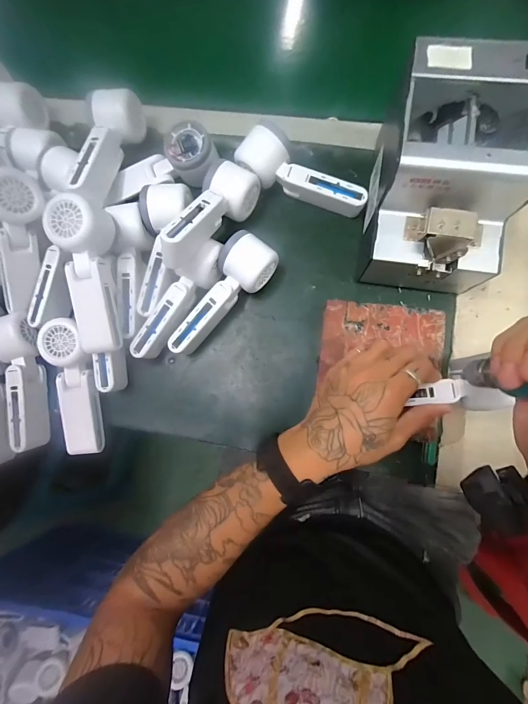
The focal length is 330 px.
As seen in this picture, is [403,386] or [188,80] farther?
[188,80]

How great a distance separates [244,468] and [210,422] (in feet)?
0.304

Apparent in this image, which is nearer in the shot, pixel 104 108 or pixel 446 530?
pixel 104 108

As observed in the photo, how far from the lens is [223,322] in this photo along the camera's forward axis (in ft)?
1.391

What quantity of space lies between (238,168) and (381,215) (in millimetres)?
183

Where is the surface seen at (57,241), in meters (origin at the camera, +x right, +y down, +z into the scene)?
(-0.216, -0.116, 0.347)

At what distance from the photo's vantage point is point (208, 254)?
388 mm

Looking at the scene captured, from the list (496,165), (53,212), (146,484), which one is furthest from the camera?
(146,484)

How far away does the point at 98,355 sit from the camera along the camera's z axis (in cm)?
39.5

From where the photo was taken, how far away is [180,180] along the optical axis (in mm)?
432

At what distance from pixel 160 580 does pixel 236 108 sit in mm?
712

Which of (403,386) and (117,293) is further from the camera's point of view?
(117,293)

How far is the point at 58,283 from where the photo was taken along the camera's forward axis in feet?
1.308

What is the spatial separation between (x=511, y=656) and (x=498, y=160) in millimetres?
1324

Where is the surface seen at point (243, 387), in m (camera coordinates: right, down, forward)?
(-0.026, 0.045, 0.418)

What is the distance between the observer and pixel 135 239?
0.404 m

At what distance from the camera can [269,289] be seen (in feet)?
1.391

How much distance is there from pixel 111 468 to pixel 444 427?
83.5 centimetres

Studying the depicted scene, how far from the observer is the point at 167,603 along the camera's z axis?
308 mm

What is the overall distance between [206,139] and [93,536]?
94.5 cm

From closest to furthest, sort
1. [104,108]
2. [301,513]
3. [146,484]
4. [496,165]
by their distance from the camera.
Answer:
[496,165] < [104,108] < [301,513] < [146,484]

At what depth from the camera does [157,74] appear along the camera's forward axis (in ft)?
1.696

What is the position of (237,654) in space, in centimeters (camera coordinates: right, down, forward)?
(-2.2, 24.8, 27.1)
